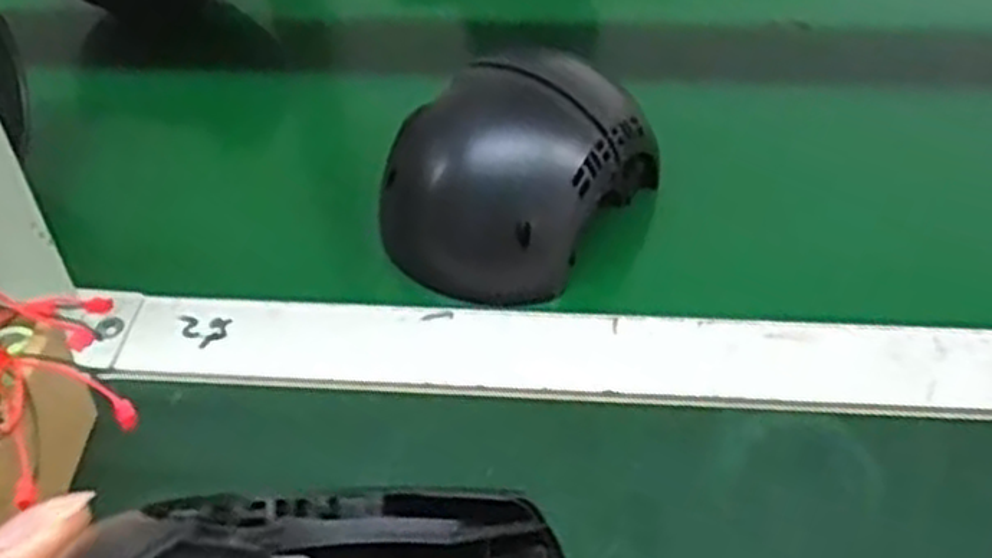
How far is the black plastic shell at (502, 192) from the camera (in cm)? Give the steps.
Edges: (382, 176), (659, 176)
Actual span ~ 11.6 cm
Span in the image = 659 - 382 = 277 px
Focal length ~ 1010 px
Depth = focal length * actual span / span in the image = 1010 * 11.6 / 277 = 42.3 cm
